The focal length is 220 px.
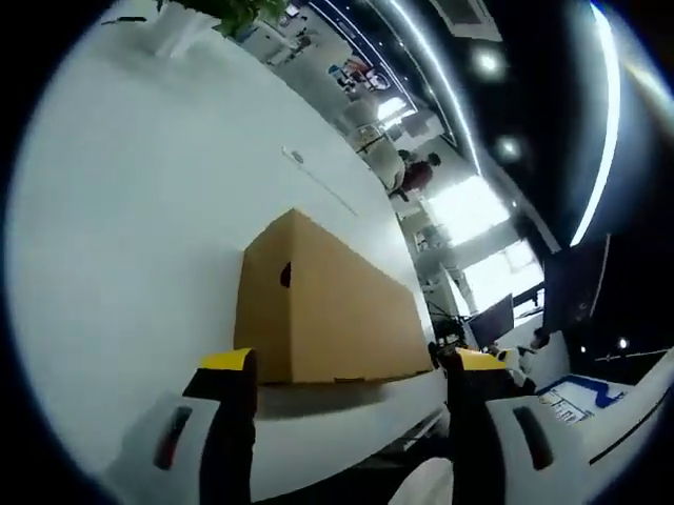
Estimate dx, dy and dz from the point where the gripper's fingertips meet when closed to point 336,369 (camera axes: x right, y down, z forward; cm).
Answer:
(-0.7, 3.7, 3.2)

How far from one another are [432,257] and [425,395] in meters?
2.183

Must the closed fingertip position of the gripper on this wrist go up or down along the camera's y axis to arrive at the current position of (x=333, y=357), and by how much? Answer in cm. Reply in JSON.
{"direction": "down", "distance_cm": 2.8}

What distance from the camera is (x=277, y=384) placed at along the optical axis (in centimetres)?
12.8

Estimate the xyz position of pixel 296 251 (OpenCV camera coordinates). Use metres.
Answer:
(-0.044, -0.004, 0.183)

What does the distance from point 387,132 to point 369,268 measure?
371.2 centimetres

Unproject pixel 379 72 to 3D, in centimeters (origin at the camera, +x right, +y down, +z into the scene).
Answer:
(45.8, -271.8, 242.3)

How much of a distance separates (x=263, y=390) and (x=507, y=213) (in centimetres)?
540.2

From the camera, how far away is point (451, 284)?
7.599ft

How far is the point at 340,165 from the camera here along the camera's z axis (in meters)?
0.752

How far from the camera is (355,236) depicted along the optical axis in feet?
1.854

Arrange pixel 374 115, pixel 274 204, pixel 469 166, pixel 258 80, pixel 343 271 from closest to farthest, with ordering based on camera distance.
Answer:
pixel 343 271 < pixel 274 204 < pixel 258 80 < pixel 374 115 < pixel 469 166

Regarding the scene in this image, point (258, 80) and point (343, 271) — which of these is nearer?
point (343, 271)

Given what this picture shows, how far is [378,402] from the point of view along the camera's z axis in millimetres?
323

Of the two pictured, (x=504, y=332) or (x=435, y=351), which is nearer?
(x=435, y=351)

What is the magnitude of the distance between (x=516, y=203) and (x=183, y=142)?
17.285 feet

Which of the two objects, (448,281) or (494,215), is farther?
(494,215)

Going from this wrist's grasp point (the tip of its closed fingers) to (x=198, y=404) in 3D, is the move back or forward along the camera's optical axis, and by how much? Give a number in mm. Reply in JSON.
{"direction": "back", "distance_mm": 73}

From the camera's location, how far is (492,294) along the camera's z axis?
372.6 cm

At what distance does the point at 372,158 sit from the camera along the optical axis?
9.907ft

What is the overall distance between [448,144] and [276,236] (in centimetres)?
669.0

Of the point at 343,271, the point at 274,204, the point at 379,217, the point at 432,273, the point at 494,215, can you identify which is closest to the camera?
the point at 343,271

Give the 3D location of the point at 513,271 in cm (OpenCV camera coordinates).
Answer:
(334.5, 31.3, 361.7)

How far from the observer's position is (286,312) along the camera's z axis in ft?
0.493

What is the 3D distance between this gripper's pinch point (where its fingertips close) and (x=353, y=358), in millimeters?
68

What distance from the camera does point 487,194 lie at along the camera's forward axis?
4420 mm

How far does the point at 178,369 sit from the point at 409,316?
1.068ft
